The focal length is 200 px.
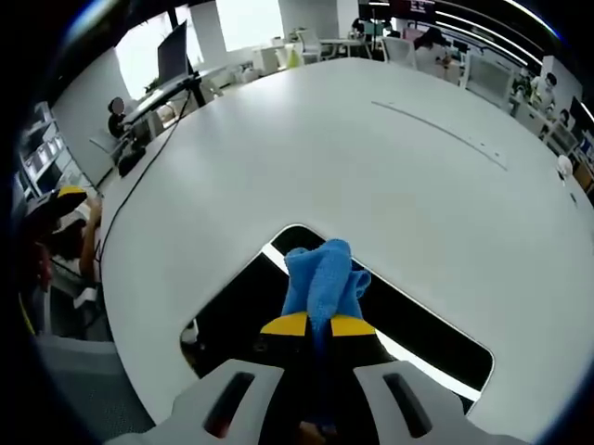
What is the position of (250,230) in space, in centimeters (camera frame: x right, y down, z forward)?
(-5.5, 0.3, 18.0)

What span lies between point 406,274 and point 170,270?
225 mm

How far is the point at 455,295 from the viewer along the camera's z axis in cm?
12.3

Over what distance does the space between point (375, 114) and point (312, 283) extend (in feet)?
1.016

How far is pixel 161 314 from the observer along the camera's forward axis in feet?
0.452

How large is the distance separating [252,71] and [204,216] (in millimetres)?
4749

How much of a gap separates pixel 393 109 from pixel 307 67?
0.525 m

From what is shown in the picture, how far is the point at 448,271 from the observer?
13.5cm

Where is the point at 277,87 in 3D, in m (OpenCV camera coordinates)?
(-0.086, -0.381, 0.432)

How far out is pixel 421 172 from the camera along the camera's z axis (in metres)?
0.199

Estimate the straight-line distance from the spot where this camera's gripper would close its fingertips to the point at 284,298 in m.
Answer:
0.031

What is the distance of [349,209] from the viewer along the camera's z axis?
0.591ft

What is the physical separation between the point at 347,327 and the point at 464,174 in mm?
248

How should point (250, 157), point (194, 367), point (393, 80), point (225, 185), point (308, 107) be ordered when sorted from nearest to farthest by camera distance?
point (194, 367) → point (225, 185) → point (250, 157) → point (308, 107) → point (393, 80)

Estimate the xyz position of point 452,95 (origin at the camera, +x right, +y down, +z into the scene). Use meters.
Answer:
(0.455, -0.415, 0.385)

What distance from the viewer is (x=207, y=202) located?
0.685 ft

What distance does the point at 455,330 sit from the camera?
0.104 meters

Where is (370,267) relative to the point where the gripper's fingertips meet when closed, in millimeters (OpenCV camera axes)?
(38, -23, 20)

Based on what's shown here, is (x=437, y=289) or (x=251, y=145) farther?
(x=251, y=145)

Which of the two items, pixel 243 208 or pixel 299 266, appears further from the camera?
pixel 243 208

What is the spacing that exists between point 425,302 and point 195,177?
30.8 centimetres

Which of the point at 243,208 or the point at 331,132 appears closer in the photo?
the point at 243,208

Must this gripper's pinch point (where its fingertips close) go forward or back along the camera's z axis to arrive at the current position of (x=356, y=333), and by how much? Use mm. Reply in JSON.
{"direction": "back", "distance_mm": 46}

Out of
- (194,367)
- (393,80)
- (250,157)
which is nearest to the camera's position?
(194,367)

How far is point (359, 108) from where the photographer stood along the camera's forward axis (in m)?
0.305

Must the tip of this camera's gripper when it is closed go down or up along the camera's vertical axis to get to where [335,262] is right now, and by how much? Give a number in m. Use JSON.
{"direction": "up", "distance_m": 0.034}

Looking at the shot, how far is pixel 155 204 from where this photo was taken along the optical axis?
22.7 centimetres
